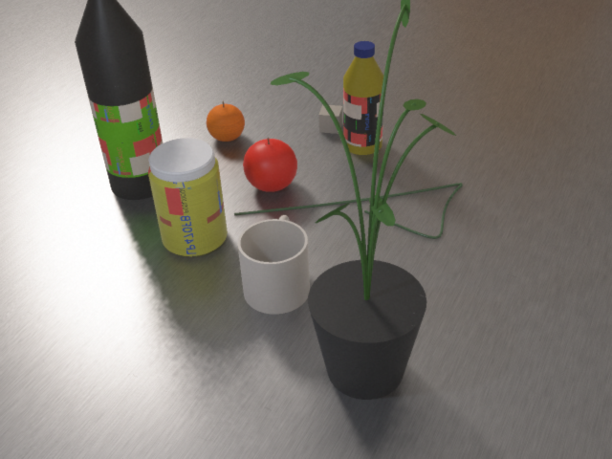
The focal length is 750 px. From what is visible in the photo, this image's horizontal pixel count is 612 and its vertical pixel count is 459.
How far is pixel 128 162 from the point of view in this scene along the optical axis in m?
1.05

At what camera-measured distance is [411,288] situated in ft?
2.52

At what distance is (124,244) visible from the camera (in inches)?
39.83

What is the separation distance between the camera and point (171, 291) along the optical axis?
3.073 feet

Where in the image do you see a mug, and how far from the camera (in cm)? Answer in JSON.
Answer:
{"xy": [274, 278], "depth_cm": 86.3}

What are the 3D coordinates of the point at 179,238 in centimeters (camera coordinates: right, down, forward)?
(-16.3, 1.2, 96.2)

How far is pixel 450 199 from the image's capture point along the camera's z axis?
106.0 centimetres

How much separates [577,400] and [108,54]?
0.69 meters

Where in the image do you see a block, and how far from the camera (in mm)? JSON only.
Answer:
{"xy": [326, 120], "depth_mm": 1201}

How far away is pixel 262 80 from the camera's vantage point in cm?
136.2

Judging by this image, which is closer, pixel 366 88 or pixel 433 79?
pixel 366 88

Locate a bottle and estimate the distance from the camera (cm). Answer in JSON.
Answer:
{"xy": [362, 99], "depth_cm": 110.0}

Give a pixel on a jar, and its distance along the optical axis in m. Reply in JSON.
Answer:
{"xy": [187, 196], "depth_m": 0.919}

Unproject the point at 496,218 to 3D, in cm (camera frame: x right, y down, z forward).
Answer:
(26.2, -1.5, 102.7)

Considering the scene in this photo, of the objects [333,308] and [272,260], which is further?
[272,260]

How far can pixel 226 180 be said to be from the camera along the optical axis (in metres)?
1.12

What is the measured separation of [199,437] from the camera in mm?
766

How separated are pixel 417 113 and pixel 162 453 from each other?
2.404 ft

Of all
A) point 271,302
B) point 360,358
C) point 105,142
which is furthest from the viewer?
point 105,142

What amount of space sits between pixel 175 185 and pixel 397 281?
0.31 meters

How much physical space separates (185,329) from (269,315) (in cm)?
10.1
